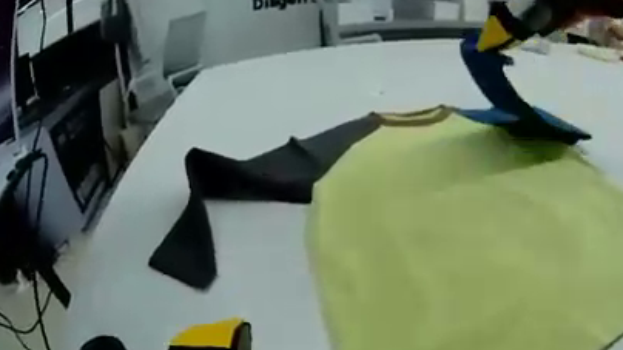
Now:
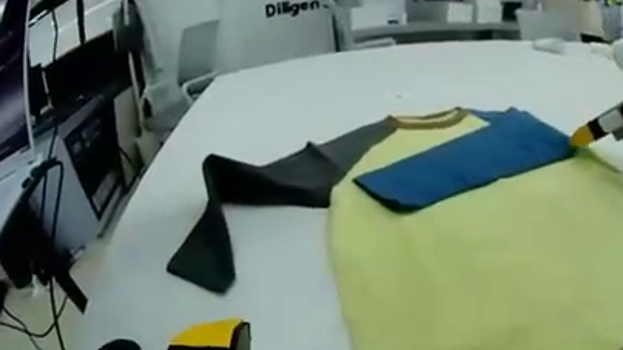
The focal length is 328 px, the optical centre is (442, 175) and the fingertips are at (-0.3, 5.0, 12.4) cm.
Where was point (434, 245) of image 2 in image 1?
[416, 243]
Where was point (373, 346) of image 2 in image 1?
[354, 343]
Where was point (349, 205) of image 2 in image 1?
[331, 201]
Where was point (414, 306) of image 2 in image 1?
[395, 303]
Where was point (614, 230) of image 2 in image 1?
[596, 230]
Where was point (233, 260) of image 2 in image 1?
[214, 255]
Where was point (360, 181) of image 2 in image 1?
[342, 177]
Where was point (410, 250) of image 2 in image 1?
[393, 247]
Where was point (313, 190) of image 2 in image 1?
[295, 186]
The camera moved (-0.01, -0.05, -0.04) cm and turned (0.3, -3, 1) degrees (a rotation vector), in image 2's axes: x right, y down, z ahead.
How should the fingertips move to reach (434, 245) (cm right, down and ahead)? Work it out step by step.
Match in image 1: (416, 243)
Lens distortion: small
Corrected for the turn = (416, 243) rotated by (-0.3, 3, -1) degrees = (434, 245)
Parallax in x = 434 - 434 = 0 px, too small to triangulate
Estimated depth: about 27.5 cm
Right of the camera = (x - centre x) * depth / focal length = (434 - 442) * 27.5 / 328 = -0.7 cm
Down from the camera = (y - centre y) * depth / focal length = (245 - 175) * 27.5 / 328 = 5.9 cm
From the fingertips = (right, down, depth) - fingertips = (-0.7, 5.9, 27.5) - (-0.3, 5.0, 12.4) = (-0.4, 0.9, 15.1) cm
If I closed now, would that point be between the fingertips? no
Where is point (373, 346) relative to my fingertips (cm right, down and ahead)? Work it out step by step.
Match in image 1: (354, 343)
Lens distortion: too large to triangulate
Estimated depth: about 19.4 cm
Right of the camera: about -4.6 cm
Down from the camera: about 11.3 cm
From the fingertips = (right, down, depth) - fingertips = (-4.6, 11.3, 19.4) - (-0.3, 5.0, 12.4) = (-4.3, 6.3, 7.0) cm
If I closed now, would that point be between the fingertips? no
